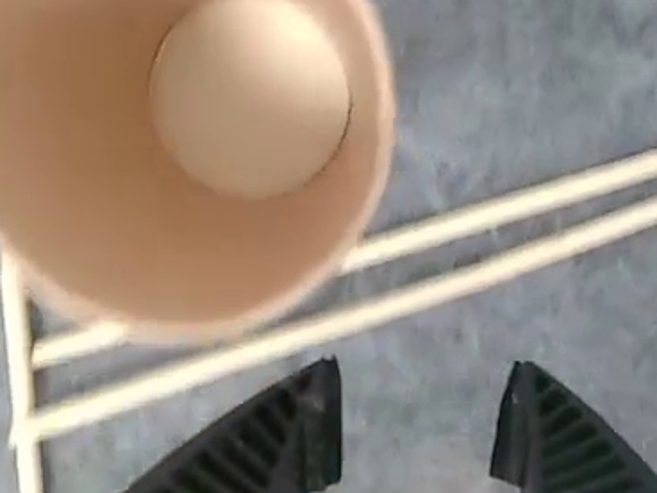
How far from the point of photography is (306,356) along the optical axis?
229mm

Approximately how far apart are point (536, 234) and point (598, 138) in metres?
0.031

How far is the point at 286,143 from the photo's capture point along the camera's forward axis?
220mm

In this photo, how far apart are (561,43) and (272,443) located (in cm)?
14.9

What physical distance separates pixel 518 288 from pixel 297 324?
6.3 centimetres

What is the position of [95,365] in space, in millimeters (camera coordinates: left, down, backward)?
(65, 33, -233)

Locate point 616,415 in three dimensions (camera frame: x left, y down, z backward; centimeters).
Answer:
(-8.3, 4.9, -22.5)

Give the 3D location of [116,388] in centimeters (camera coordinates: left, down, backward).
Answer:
(5.9, 4.0, -23.2)

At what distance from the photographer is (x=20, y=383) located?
0.766 ft

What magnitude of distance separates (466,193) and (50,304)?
0.119 metres

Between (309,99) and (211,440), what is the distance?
0.420 ft

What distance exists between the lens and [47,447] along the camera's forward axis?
0.778 feet

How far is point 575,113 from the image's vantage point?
0.216m

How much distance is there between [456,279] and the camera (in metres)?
0.221

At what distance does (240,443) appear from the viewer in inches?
4.27

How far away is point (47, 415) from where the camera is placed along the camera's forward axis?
23.2 centimetres

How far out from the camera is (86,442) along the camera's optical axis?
236mm

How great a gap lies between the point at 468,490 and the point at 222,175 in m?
0.114
